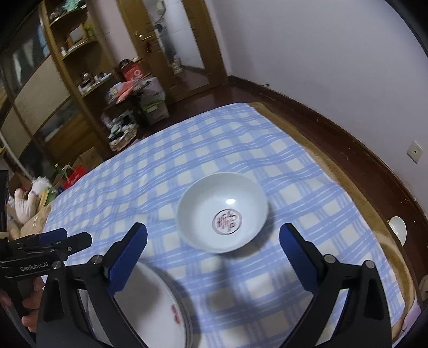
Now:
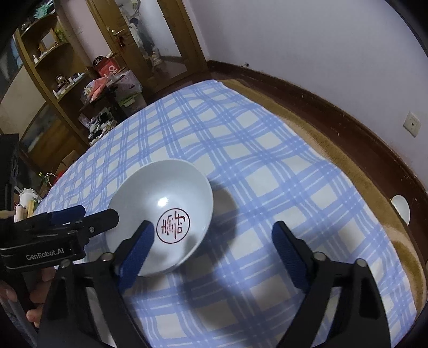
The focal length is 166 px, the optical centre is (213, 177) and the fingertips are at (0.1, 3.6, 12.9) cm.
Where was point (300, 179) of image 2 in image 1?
[316, 194]
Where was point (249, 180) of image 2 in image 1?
[282, 193]
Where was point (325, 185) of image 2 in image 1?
[333, 200]
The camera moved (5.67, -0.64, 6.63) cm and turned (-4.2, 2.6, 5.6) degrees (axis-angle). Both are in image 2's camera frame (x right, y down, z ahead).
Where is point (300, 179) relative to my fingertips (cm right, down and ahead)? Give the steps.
Match in image 1: (316, 194)
Lens distortion: too large to triangulate
Depth by eye ≈ 16.3 cm
Right of the camera ≈ 9.5 cm
Down from the camera ≈ 0.2 cm
From the fingertips = (right, down, depth) − fingertips = (9.5, 0.2, 16.3) − (0.1, 3.6, 12.9) = (9.4, -3.4, 3.4) cm
Between the fingers? no
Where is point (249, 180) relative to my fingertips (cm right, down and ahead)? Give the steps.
Match in image 1: (282, 193)
Lens distortion: too large to triangulate
Depth by eye ≈ 17.9 cm
Right of the camera = (x − centre x) × depth ÷ focal length = (249 − 213) × 17.9 ÷ 166 = 3.9 cm
Down from the camera = (y − centre y) × depth ÷ focal length = (180 − 177) × 17.9 ÷ 166 = 0.3 cm
From the fingertips = (right, down, depth) − fingertips = (3.9, 0.3, 17.9) − (0.1, 3.6, 12.9) = (3.8, -3.3, 5.0) cm
Between the fingers? no
